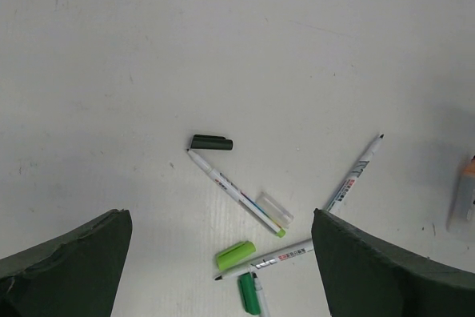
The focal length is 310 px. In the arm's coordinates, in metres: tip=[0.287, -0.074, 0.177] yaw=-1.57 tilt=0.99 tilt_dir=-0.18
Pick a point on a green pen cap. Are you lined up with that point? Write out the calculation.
Green pen cap: pixel (229, 257)
Where the gripper would land if lowered straight down: (178, 210)
Gap right in the image ≈ 0.049 m
Gap up in the image ≈ -0.045 m
Image right, in the arm's axes = (cos(yaw), sin(yaw)) = (cos(-1.57), sin(-1.57)) = (0.001, -1.000)
Image up, in the arm's axes = (-sin(yaw), cos(yaw)) = (1.000, 0.001)
Move = gap right × image right + gap up × image up = 0.049 × (0.001, -1.000) + (-0.045) × (1.000, 0.001) = (-0.045, -0.049) m
New position = tip + move = (0.287, -0.074) + (-0.045, -0.049) = (0.242, -0.123) m
Length of the move = √((-0.045)² + (-0.049)²) = 0.067 m
Lined up (within 0.02 m)? 0.067 ≥ 0.02, so no
